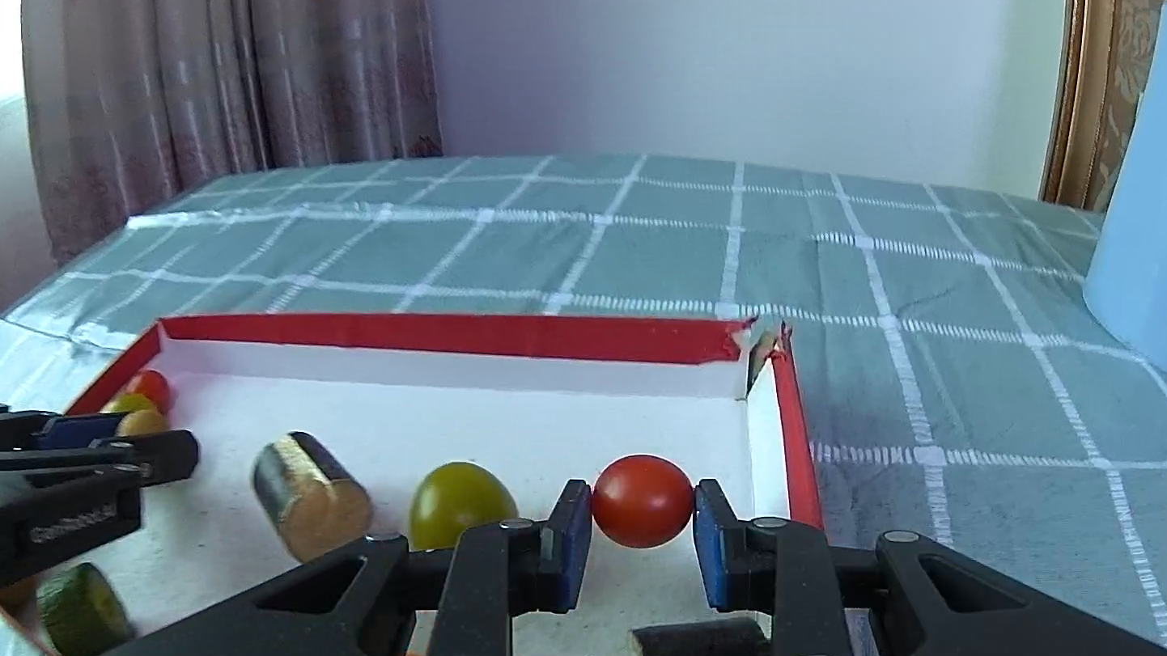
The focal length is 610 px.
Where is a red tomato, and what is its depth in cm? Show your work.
Location: (642, 500)
Edges: (642, 454), (642, 548)
Apparent size = 548 - 454 = 94 px
Actual size ~ 2.2 cm
Depth = focal length * actual size / apparent size = 610 * 2.2 / 94 = 14.3 cm
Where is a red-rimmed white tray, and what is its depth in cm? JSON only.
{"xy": [454, 330], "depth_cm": 25.6}
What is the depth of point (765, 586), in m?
0.095
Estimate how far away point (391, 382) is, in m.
0.265
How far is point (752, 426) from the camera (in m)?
0.239
